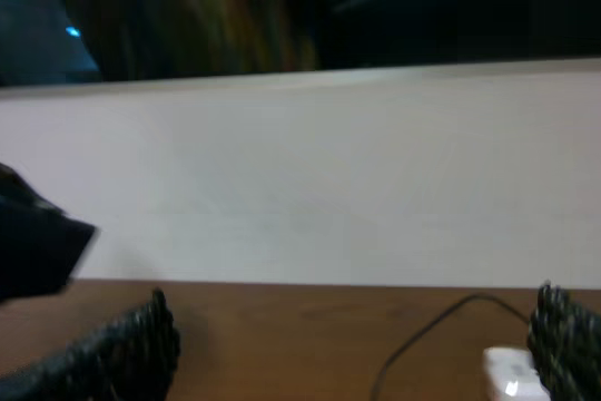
fingertip advance needed to reach the socket near (512,378): 6.7 in.
finger alignment to the socket near (512,378): Right by 6.2 in, then down by 8.9 in.
